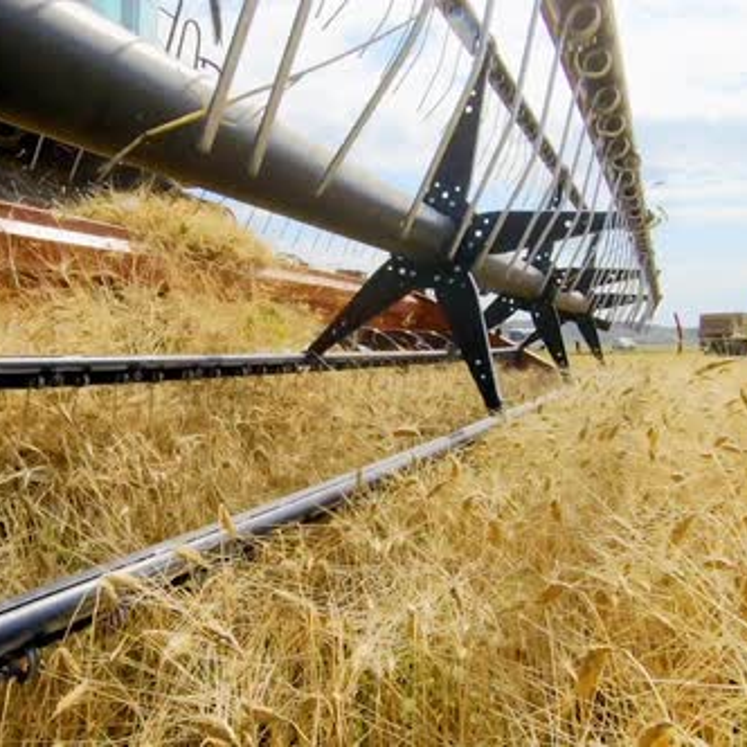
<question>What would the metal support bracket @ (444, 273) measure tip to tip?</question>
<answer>98.0 centimeters.</answer>
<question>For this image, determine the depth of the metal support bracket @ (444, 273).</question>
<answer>241.3 centimeters.</answer>
